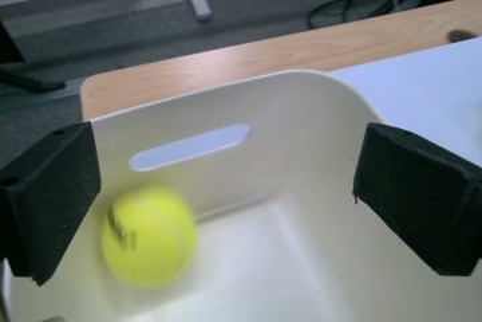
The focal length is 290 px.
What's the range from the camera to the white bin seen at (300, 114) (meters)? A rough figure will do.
approx. 0.19 m
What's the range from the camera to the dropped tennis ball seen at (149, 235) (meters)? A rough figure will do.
approx. 0.21 m
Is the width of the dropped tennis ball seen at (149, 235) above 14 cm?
no
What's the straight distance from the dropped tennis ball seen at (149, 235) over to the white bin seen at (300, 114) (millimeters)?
approx. 133 mm
